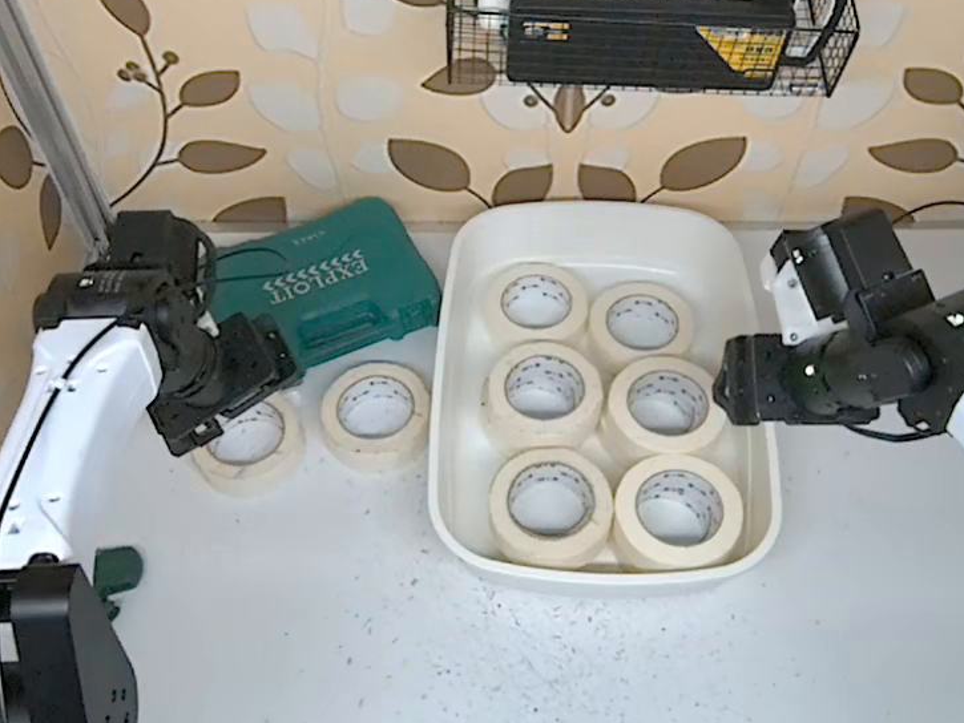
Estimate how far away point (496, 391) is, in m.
0.992
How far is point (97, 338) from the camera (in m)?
0.576
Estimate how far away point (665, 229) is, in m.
1.126
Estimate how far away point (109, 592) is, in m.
0.926
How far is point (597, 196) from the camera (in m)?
1.247
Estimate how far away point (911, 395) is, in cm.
57.8
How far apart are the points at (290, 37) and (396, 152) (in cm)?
18.9
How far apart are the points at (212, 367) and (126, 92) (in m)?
0.532
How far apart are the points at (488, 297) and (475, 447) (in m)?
0.190
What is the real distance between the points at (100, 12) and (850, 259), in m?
0.823
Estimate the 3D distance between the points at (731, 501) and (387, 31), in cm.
60.3
